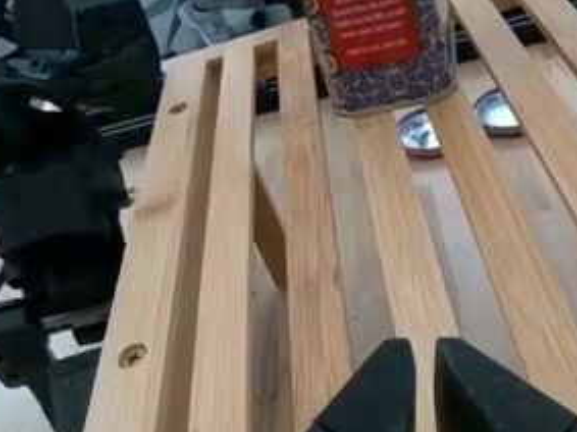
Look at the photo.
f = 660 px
How far into the scene is the point at [121, 390], counting from the camera?
=> Around 17.3 cm
So how far away from us is the point at [219, 100] in this picture?
=> Around 28.8 cm
Between the point at [217, 392] and the point at [19, 353], what's closest to the camera?
=> The point at [217, 392]
which one closer to camera, the point at [23, 282] or the point at [529, 56]?
=> The point at [529, 56]
